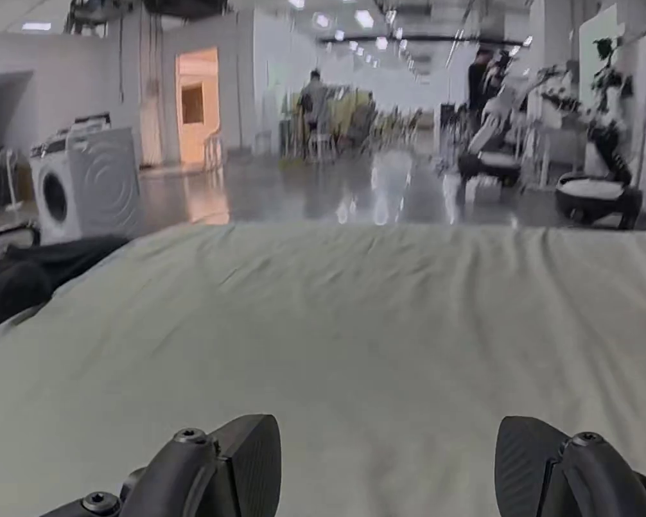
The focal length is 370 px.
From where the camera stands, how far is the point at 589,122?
2176 millimetres

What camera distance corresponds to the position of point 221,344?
21.39 inches

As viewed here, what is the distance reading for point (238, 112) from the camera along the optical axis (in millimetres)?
6612

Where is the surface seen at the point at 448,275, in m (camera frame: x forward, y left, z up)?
(0.702, -0.250, -0.034)

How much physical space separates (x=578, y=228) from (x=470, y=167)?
1561mm

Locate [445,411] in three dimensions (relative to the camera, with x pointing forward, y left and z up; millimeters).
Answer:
(367, -131, -171)

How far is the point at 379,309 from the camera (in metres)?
0.600

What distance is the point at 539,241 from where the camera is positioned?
0.830m

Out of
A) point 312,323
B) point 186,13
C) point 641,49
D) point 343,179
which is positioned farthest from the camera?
point 186,13

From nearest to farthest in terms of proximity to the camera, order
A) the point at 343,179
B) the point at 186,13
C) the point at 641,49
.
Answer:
1. the point at 641,49
2. the point at 343,179
3. the point at 186,13

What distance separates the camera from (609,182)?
2.271m

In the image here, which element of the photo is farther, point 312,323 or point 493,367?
point 312,323

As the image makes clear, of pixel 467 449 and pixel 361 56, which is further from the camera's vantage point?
pixel 361 56

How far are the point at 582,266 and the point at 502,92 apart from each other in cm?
344.5

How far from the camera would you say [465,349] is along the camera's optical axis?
468 millimetres

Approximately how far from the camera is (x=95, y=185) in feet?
6.871

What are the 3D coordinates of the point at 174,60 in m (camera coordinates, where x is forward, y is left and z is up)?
(6.509, 3.192, 3.968)

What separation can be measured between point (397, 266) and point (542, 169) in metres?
3.735

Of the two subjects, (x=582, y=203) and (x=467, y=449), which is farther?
(x=582, y=203)

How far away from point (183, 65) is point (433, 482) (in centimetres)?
815.9

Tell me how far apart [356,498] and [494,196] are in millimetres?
3406

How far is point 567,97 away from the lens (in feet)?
7.020

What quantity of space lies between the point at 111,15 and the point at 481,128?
7.137m
